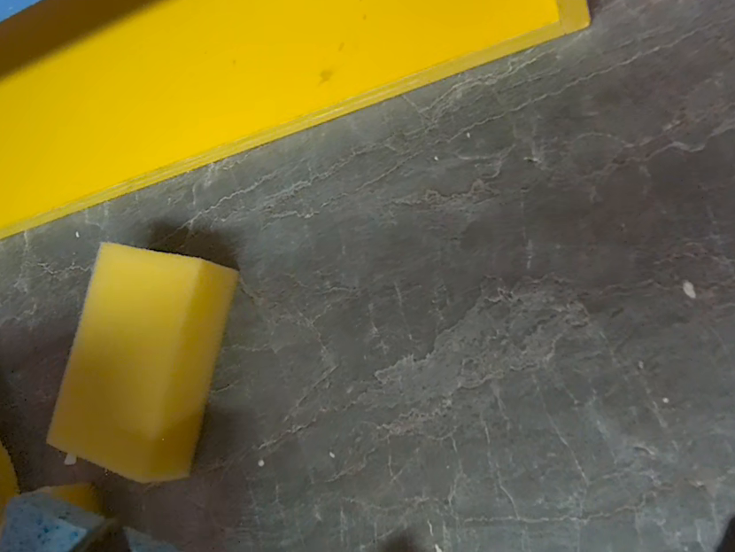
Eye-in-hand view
How wide do my fingers need to spread to hold the pale yellow foam sponge @ <156, 307>?
a: 0.075 m b: 0.108 m
a
Camera-to-pale yellow foam sponge @ <156, 307> range?
a: 0.135 m b: 0.063 m c: 0.291 m
c
